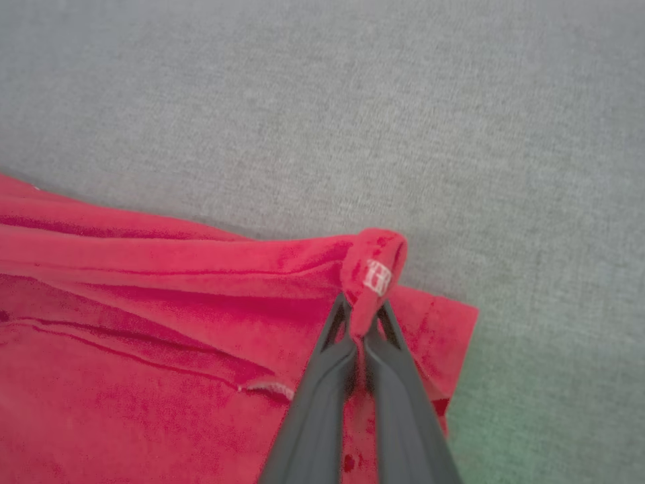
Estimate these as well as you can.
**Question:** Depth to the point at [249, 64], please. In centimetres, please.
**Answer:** Close to 21.9 centimetres.

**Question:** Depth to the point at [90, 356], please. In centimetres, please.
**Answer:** Close to 16.6 centimetres.

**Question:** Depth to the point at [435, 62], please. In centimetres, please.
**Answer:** Close to 19.3 centimetres.

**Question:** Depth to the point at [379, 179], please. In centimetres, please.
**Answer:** Close to 17.1 centimetres.

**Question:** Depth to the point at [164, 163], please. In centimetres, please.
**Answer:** Close to 20.0 centimetres.

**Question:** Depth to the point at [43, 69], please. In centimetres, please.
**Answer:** Close to 26.5 centimetres.

